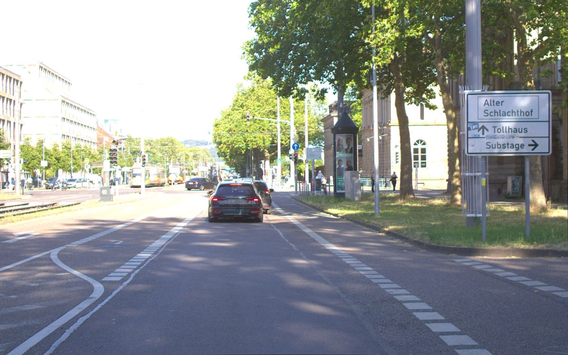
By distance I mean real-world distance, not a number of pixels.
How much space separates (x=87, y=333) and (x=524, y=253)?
1001 cm

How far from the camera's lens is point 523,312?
1036cm

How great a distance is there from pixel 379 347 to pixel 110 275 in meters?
7.04

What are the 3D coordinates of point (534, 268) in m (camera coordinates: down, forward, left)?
(1.41, 15.27, -3.79)

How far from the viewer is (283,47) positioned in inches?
1836

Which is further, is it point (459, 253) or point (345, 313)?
point (459, 253)

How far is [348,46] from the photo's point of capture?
44.5 m

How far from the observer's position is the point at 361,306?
10870 millimetres

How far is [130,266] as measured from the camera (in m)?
16.4

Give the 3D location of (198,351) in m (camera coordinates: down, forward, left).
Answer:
(1.43, 8.21, 0.67)

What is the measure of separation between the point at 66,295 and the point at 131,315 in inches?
79.7

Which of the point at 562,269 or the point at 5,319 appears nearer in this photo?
the point at 5,319

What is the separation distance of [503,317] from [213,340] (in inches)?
119

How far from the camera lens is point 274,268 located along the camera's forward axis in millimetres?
15909

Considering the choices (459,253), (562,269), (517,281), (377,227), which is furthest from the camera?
(377,227)

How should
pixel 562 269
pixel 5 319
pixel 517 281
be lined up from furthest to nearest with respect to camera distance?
pixel 562 269 → pixel 517 281 → pixel 5 319

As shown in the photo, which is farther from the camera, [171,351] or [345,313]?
[345,313]

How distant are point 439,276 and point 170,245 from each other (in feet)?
28.6

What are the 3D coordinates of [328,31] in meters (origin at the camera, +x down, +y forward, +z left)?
(-6.70, 47.93, -2.18)

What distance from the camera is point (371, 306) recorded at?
10.9 m

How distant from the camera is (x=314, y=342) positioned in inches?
339

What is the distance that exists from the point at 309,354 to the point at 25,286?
19.5 feet

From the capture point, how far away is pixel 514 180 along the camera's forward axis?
52223 mm
